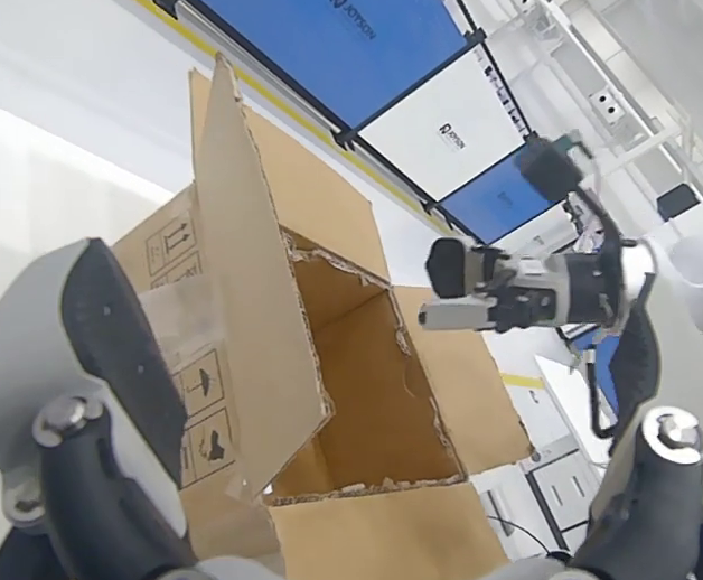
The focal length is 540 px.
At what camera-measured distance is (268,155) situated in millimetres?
519

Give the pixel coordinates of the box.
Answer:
(324, 358)

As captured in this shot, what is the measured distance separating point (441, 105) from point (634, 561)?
3.634 meters

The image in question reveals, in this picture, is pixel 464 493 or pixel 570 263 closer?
pixel 570 263

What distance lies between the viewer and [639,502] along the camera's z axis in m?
0.075

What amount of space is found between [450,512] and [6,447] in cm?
43.2

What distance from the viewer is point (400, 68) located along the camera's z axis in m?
3.051

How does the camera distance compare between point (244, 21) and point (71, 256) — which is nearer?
point (71, 256)

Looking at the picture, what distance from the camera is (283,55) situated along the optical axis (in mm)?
2737

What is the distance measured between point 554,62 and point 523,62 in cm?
38.5

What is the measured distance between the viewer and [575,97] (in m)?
6.190

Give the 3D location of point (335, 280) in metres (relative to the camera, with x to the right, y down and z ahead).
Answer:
(-0.017, -0.011, 0.590)

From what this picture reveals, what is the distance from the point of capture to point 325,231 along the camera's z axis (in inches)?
22.26

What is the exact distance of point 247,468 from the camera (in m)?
0.286

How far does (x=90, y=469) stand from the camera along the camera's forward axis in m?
0.077

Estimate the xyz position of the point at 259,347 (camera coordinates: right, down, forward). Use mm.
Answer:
(-46, 28, 270)

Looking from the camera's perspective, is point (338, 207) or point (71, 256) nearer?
point (71, 256)

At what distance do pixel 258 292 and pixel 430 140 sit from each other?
3627 millimetres
